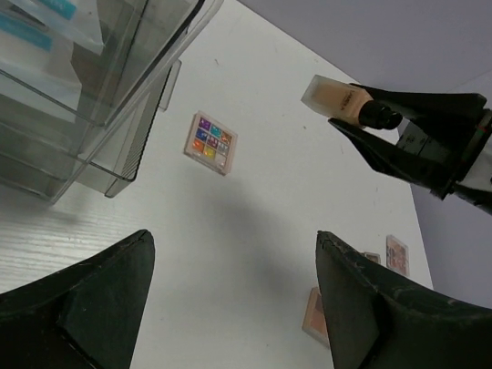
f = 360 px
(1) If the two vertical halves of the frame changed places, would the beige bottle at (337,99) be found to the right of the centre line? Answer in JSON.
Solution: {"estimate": "no"}
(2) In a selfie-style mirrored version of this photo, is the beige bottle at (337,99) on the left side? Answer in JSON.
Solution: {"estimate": "yes"}
